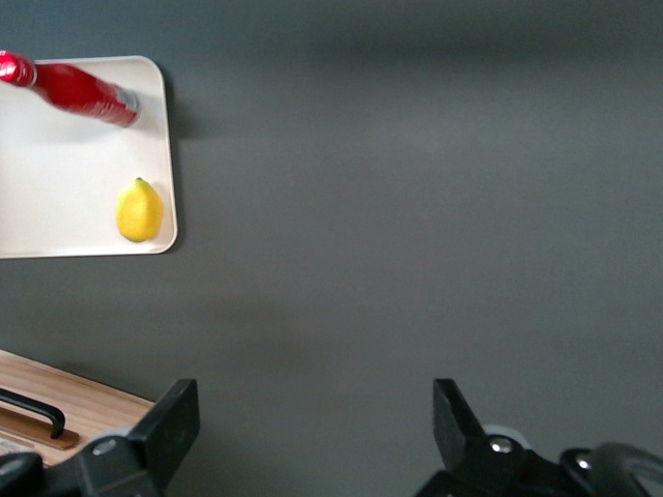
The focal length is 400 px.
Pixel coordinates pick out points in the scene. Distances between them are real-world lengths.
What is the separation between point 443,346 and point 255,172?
36.4cm

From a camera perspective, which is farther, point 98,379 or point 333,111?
point 98,379

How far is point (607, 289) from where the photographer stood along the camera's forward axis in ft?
1.824

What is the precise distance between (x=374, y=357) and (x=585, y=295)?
311mm

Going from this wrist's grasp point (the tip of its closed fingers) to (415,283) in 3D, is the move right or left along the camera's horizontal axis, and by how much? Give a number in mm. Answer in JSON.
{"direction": "right", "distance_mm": 122}

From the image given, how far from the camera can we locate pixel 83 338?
592 mm

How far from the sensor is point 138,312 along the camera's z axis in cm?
58.3

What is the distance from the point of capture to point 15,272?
58.0cm

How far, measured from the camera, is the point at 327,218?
554mm

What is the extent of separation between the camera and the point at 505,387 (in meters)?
0.582

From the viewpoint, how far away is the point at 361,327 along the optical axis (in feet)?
1.888

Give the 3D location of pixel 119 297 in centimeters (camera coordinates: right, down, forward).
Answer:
(-31.7, 7.2, 58.1)

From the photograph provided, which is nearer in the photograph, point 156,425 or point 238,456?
point 156,425

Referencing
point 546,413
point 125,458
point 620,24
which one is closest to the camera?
point 125,458

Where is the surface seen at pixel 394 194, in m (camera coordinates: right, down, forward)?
(0.079, -0.075, 0.546)

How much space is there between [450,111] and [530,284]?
0.868 ft

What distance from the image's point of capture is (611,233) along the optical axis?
21.43 inches

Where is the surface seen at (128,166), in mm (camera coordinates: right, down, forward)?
(-288, -115, 552)

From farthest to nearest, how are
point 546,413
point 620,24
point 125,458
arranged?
point 546,413 → point 620,24 → point 125,458

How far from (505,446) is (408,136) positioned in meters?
0.488

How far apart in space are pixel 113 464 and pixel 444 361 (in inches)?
21.38

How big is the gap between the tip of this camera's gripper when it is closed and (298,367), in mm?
451

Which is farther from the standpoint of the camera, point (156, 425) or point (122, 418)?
point (122, 418)

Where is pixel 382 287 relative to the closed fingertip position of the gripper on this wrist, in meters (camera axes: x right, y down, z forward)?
(0.075, 0.001, 0.411)

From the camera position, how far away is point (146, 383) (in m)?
0.600

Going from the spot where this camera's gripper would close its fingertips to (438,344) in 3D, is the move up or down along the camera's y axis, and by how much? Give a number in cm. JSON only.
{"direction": "down", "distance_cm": 8.5}

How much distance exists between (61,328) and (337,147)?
1.601 ft
